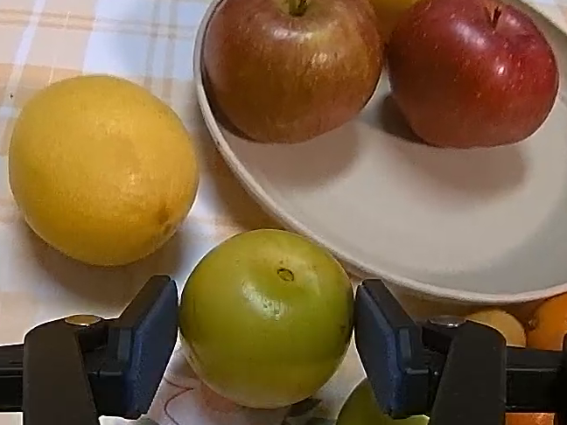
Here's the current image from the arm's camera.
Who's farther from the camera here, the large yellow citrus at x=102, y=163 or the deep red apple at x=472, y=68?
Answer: the deep red apple
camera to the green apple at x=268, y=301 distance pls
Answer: 14.1 cm
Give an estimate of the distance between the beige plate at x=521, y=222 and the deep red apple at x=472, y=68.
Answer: 6.9 cm
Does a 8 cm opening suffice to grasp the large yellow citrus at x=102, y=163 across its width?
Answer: yep
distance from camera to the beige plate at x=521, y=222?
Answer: 24.7 cm
